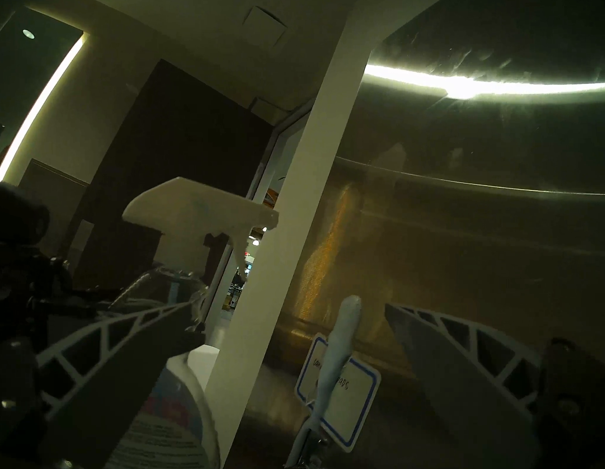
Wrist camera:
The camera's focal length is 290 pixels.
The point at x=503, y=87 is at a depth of 18.3cm.
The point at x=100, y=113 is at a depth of 167.7cm.
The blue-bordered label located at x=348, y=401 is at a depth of 19.5cm.
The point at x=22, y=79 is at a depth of 145.1cm.
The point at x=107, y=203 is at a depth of 155.2cm.
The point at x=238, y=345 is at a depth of 51.5cm.
